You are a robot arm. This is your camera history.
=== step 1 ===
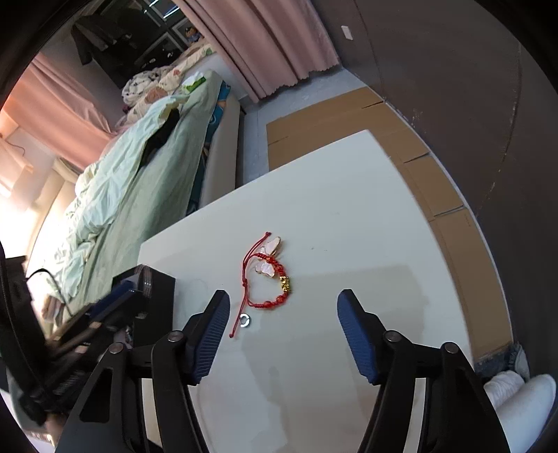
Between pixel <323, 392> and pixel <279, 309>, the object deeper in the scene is pixel <279, 309>.
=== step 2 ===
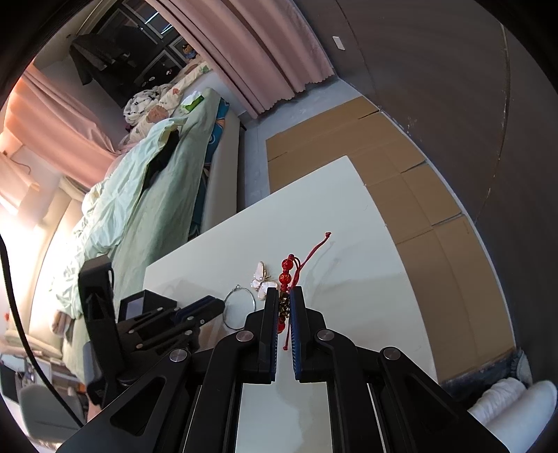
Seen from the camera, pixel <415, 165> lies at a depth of 66.0 cm.
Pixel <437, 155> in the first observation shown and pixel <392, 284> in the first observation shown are 74.5 cm apart.
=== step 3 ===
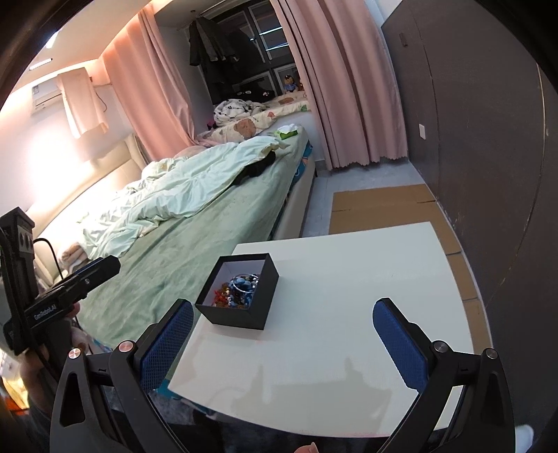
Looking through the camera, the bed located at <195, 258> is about 53.0 cm away.
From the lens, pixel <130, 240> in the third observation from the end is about 41.2 cm away.
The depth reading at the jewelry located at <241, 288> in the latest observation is 34.6 cm.
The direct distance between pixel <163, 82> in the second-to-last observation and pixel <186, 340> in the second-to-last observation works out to 251.4 cm.
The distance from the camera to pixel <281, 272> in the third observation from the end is 19.4 cm.
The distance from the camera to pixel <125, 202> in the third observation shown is 112.2 cm.
